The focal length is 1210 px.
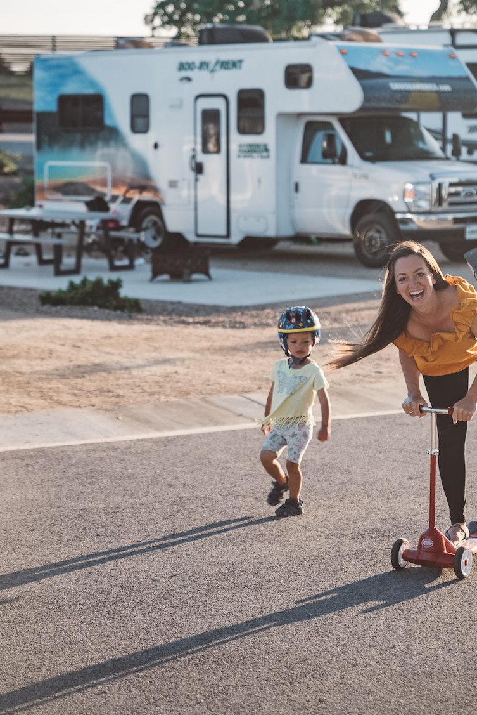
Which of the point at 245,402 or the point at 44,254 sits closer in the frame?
the point at 245,402

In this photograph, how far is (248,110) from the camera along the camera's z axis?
57.8 ft

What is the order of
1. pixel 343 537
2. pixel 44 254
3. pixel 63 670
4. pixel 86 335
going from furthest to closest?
pixel 44 254, pixel 86 335, pixel 343 537, pixel 63 670

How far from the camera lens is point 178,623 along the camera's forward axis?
4.87m

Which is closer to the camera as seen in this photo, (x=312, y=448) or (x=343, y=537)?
(x=343, y=537)

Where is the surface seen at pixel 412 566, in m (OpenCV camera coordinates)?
(0.80, 0.96, 5.57)

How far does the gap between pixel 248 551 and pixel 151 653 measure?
1.22 meters

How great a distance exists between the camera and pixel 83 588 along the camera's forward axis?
5262 mm

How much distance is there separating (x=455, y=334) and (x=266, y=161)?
1258cm

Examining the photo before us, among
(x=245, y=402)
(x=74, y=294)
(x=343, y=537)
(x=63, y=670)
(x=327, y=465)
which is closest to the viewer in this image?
(x=63, y=670)

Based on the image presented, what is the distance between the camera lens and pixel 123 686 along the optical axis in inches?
169

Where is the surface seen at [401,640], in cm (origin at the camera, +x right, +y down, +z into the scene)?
(63, 109, 468)

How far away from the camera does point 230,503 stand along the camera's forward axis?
6.49 m

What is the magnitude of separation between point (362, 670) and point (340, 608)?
612 millimetres

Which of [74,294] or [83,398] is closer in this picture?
[83,398]

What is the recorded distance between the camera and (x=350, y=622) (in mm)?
4866

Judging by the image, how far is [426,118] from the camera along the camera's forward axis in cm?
2345

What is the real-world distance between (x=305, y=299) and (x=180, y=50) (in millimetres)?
5854

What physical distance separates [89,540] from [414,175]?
11682mm

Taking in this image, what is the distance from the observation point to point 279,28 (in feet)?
118

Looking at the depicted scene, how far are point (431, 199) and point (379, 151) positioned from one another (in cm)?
117

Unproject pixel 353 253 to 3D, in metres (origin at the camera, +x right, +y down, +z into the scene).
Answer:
(1.94, -1.75, 20.30)

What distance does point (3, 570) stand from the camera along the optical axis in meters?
5.49
